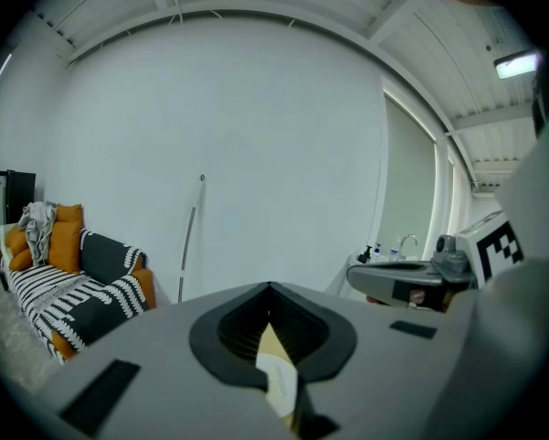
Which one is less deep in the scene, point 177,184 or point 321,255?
Point 177,184 is closer.
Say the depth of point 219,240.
It's about 704 millimetres away.
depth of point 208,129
It's roughly 610 millimetres from the lens.
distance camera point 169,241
It's about 653 millimetres away.
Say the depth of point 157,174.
590 millimetres from the camera.
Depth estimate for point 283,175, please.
Its depth is about 718 millimetres.
